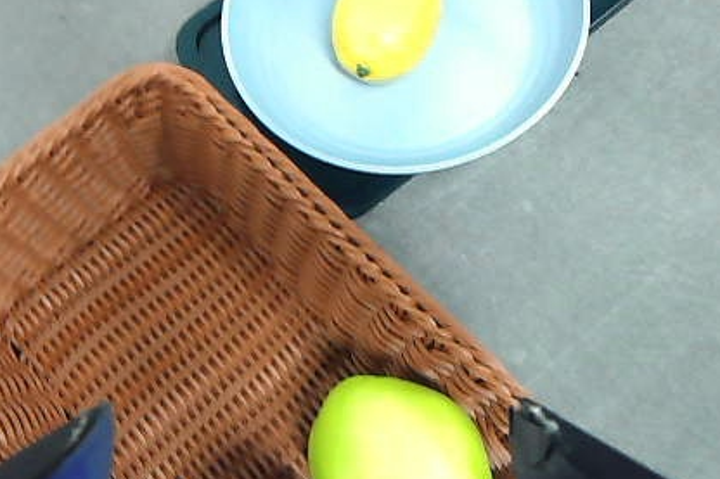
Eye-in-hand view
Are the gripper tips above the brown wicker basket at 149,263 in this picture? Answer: No
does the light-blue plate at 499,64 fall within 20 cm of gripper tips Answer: No
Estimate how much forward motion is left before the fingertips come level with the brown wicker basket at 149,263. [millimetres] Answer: 284 mm
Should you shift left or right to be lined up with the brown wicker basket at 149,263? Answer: Left
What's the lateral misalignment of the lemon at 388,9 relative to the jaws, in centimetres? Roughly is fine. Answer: Right by 4 cm
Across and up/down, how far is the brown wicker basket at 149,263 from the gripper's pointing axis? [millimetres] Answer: Left by 89 mm, down by 74 mm
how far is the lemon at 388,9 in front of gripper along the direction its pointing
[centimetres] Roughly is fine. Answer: 33 cm
